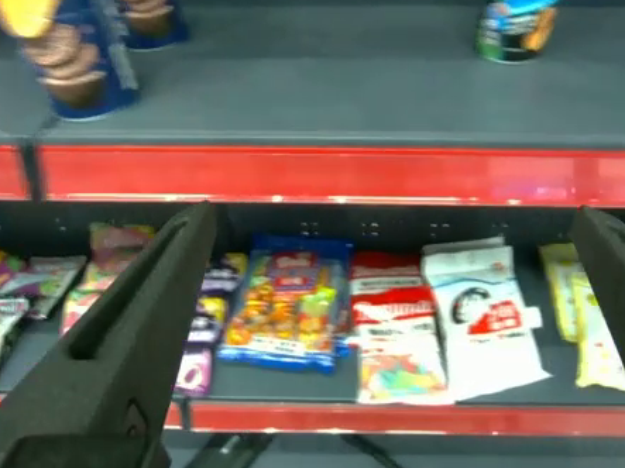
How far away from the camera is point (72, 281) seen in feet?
2.66

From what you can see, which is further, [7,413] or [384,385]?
[384,385]

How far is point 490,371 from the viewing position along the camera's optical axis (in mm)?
612

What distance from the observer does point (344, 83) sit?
1.293 ft

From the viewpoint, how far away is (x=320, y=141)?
1.076 ft

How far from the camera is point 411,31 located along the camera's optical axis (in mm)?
476

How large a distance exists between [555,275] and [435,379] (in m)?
0.28

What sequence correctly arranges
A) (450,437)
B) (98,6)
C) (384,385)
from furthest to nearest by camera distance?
(450,437), (384,385), (98,6)

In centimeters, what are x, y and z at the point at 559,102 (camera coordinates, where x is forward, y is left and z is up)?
(34.8, -19.5, 10.4)

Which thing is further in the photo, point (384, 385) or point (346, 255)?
point (346, 255)

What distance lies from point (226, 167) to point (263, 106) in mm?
67

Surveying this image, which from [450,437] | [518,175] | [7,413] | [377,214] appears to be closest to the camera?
[7,413]

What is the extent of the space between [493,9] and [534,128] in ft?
0.46

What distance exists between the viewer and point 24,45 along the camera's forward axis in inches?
13.56

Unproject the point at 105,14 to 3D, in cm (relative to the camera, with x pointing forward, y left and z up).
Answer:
(35.4, 14.8, 15.8)

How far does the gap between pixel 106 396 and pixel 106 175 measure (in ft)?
1.02

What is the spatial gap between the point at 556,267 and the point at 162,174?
642 mm

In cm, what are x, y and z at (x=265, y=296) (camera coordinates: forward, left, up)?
(71.0, 6.7, -9.5)

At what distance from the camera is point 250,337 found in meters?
0.67

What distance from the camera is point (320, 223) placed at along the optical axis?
0.78 m

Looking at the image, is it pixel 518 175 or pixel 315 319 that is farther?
pixel 315 319

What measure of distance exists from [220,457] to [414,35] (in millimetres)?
837

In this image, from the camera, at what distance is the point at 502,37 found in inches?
15.65
